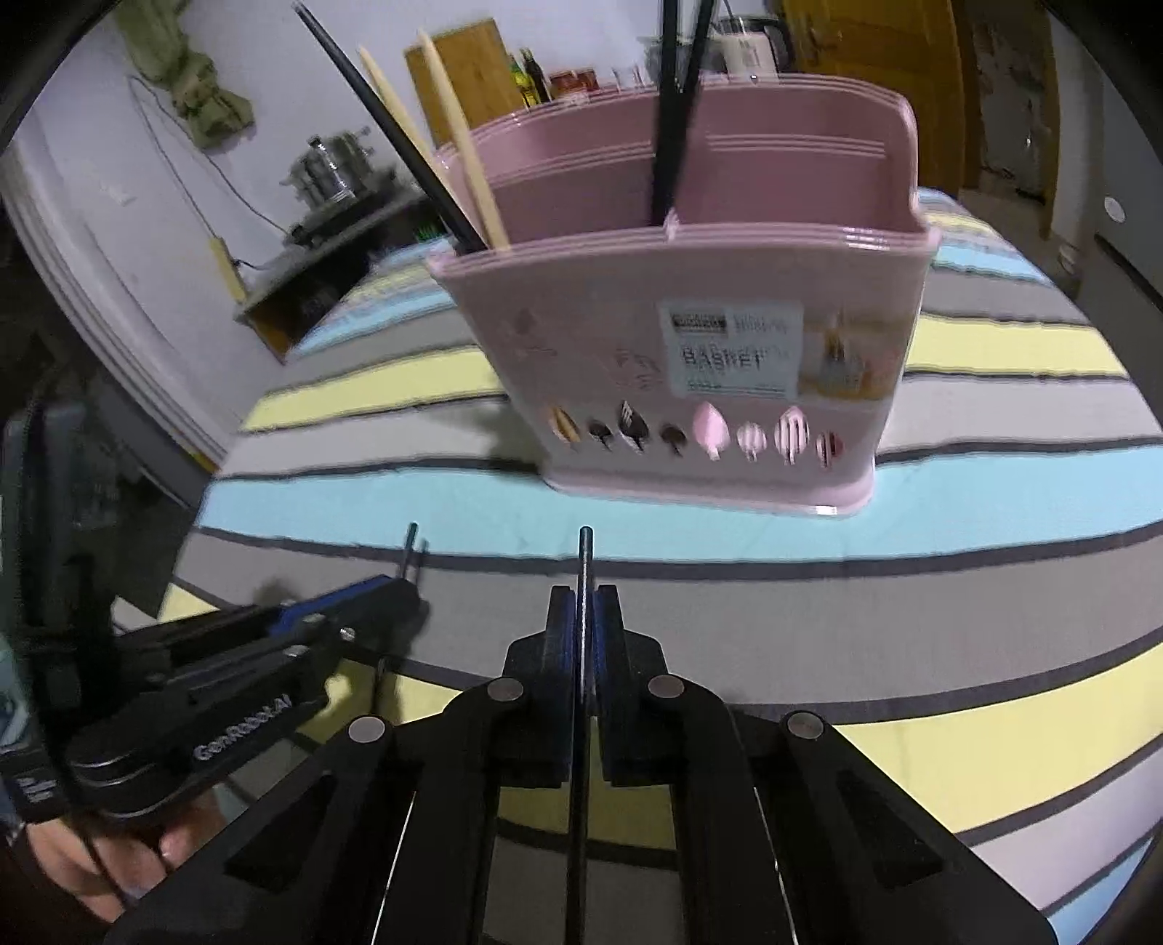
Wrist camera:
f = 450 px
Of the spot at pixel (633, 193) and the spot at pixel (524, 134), the spot at pixel (524, 134) is higher.
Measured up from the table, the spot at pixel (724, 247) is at 10.4 cm.
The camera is 15.3 cm above the table.
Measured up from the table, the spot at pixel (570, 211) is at 10.1 cm.
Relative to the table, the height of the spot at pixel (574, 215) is 9.9 cm.
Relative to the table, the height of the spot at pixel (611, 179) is 11.0 cm.
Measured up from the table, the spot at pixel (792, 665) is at 0.0 cm.
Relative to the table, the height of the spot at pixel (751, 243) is 10.5 cm.
